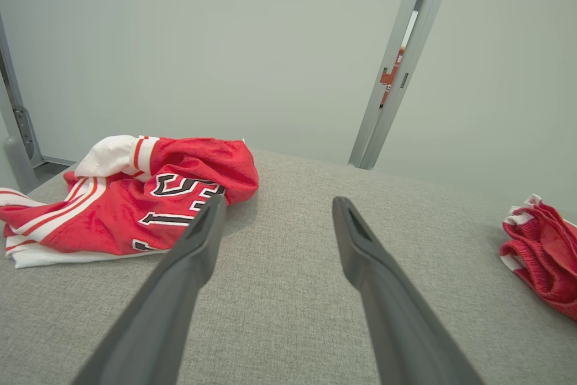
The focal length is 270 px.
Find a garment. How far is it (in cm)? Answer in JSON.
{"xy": [143, 181], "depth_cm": 24.9}
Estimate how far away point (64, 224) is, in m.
0.21
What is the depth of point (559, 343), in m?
0.21
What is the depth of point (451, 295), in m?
0.24
